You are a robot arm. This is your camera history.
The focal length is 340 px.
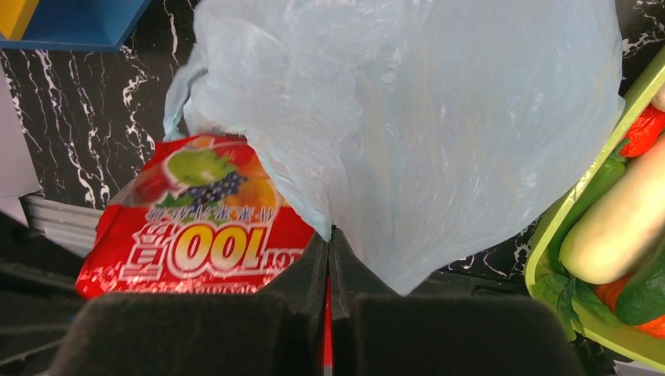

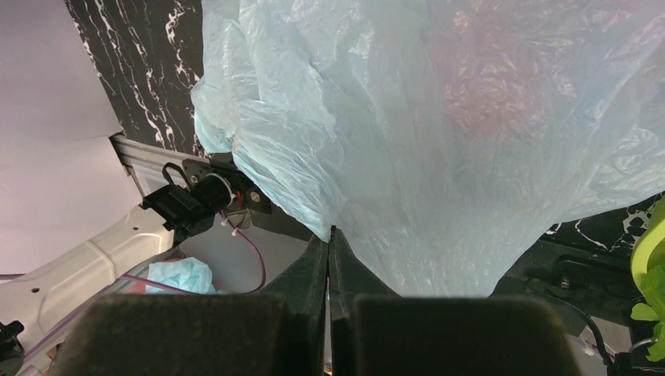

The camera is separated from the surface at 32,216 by 630 millimetres.
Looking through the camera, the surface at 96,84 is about 647 millimetres away.
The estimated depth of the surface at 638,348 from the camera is 277 millimetres.
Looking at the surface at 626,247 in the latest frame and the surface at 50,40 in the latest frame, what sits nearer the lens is the surface at 626,247 in the latest frame.
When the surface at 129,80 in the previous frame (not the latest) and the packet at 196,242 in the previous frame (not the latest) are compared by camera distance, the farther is the surface at 129,80 in the previous frame (not the latest).
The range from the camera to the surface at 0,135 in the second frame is 567 millimetres.
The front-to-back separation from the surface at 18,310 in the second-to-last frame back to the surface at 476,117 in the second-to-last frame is 55 millimetres.
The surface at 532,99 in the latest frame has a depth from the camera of 199 millimetres.
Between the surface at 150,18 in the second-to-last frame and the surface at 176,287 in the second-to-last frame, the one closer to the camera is the surface at 176,287 in the second-to-last frame.
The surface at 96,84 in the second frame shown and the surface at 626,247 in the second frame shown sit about 848 millimetres from each other.
